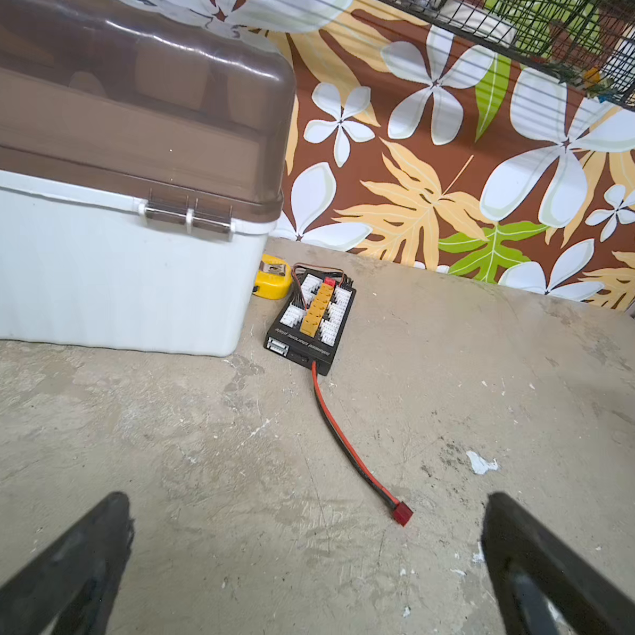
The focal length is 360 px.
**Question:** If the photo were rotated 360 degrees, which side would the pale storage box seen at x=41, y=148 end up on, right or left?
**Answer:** left

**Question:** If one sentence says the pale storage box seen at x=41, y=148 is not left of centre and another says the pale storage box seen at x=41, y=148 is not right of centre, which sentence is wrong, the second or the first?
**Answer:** the first

